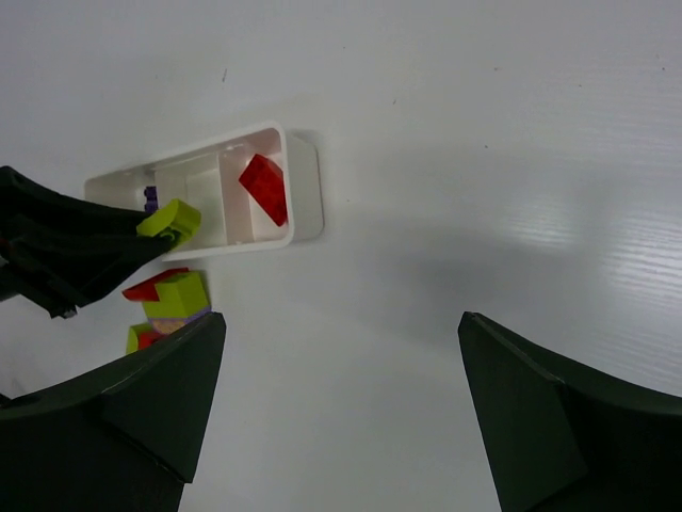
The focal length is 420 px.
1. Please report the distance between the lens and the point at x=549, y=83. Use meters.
0.282 m
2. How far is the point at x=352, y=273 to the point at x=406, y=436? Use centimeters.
14.4 cm
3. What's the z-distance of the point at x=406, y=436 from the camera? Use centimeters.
34.8 cm
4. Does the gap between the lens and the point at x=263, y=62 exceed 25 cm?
yes
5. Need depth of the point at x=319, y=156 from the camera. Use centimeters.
37.1 cm
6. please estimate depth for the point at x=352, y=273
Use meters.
0.363 m
